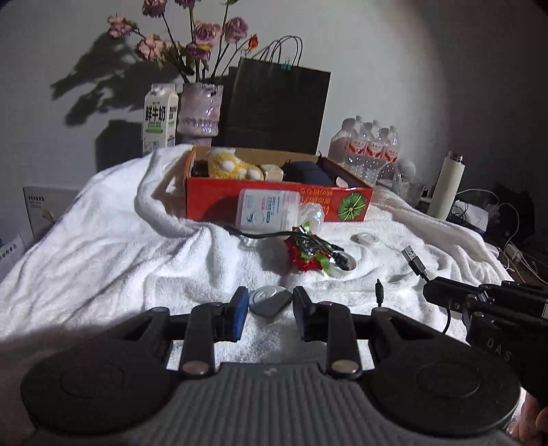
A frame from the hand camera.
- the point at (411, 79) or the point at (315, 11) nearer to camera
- The point at (315, 11).
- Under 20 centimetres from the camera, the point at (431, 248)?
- No.
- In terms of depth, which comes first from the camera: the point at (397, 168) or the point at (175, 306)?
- The point at (175, 306).
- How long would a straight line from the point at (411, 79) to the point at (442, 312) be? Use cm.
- 75.1 centimetres.
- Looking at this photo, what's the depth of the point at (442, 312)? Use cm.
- 27.1 centimetres.
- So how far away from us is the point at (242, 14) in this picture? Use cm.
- 55.0 centimetres.
